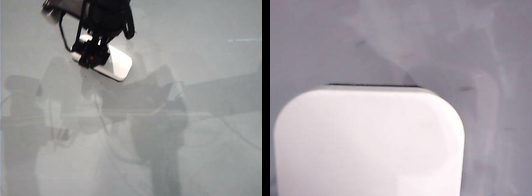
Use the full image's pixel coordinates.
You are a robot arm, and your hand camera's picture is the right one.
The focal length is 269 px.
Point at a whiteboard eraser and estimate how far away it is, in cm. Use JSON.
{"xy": [370, 174], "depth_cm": 9.0}
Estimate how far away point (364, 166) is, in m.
0.089
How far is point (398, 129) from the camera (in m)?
0.088
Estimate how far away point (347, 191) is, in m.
0.090
